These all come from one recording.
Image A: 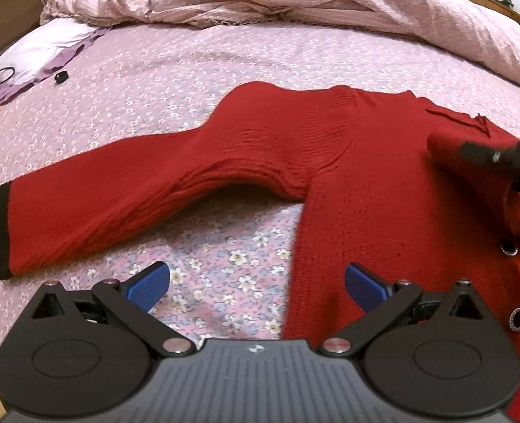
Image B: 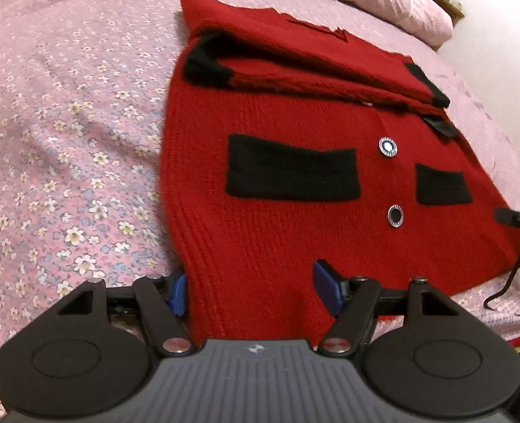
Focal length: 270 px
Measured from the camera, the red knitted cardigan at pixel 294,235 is 189 mm away.
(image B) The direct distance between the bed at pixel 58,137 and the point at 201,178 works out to 111 mm.
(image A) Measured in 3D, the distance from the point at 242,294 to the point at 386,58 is 489 mm.
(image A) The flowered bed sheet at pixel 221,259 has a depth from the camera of 185 mm.
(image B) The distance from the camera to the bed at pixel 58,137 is 148 mm.
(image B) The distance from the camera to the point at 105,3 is 267 mm.
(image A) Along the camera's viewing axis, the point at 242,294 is 173 mm out.
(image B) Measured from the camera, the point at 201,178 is 176 mm away.
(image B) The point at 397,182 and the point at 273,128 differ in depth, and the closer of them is the point at 273,128.
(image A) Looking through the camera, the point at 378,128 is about 260 mm away.
